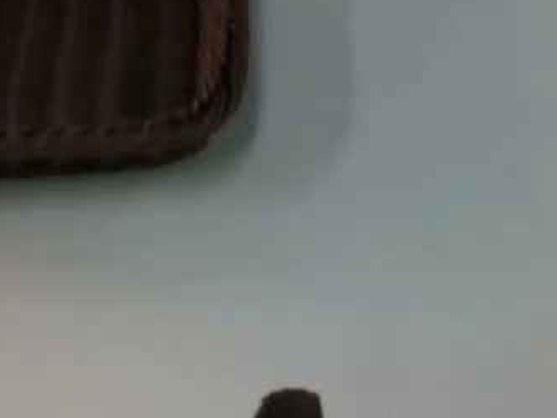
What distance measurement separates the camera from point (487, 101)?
1.661 feet

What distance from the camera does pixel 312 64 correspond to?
535 millimetres

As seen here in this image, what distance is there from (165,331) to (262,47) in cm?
17.6

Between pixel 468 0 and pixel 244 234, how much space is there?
19.2cm

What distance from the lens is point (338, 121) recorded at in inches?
20.04

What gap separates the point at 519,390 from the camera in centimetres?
41.0

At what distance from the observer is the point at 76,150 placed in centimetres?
45.2

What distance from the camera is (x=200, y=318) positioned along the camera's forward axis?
0.448 meters

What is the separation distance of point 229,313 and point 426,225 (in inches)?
3.86

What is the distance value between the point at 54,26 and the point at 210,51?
0.420 ft

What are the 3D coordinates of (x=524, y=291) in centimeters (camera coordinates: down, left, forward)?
(3.6, -10.6, 43.7)

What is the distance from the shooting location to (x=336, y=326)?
437 millimetres

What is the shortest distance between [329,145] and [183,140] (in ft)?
0.279

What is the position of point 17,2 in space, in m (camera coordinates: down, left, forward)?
(-0.112, 0.141, 0.570)

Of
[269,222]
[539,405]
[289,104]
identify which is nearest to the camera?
[539,405]

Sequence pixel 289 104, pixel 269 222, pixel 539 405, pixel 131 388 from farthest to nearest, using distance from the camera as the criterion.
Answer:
pixel 289 104 → pixel 269 222 → pixel 131 388 → pixel 539 405

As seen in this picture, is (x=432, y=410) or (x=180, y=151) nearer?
(x=432, y=410)

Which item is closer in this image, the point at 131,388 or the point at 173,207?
the point at 131,388

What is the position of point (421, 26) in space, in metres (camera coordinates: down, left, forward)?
(-0.099, -0.077, 0.545)

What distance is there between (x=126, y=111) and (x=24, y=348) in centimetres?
12.8

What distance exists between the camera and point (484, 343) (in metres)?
0.424

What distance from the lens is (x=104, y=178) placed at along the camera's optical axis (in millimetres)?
502

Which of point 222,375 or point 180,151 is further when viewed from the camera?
point 180,151
